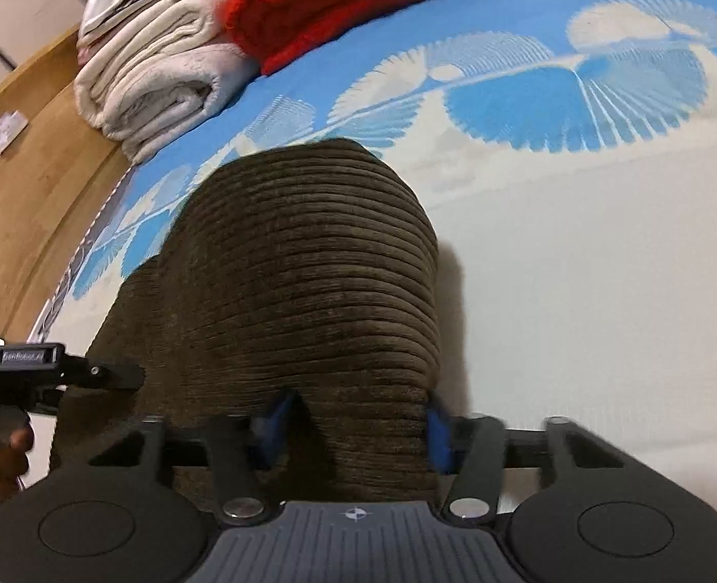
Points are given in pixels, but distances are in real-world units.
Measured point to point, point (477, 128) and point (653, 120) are 15.1 cm apart.
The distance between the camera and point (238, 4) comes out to 58.4 cm.
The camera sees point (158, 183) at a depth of 72.5 cm.
